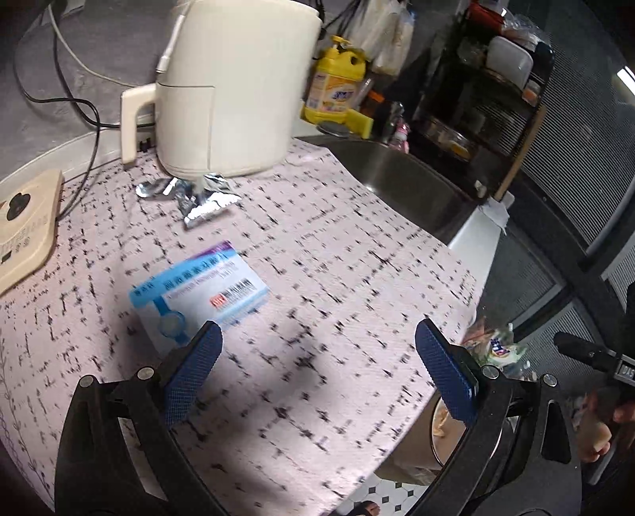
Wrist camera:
From the viewpoint of this photo, the cream plastic kettle seen at x=230, y=83 is 0.209 m away.
The camera is separated from the pink patterned cloth-covered counter seen at x=337, y=278 by 0.251 m.
Judging by eye, the spot at pixel x=373, y=145 is 0.600 m from the camera.
From where the picture was taken, the spot at pixel x=262, y=191 is about 0.316 m away.
Between the spot at pixel x=315, y=202 and the spot at pixel x=422, y=59, the lens is nearest to the spot at pixel x=315, y=202.
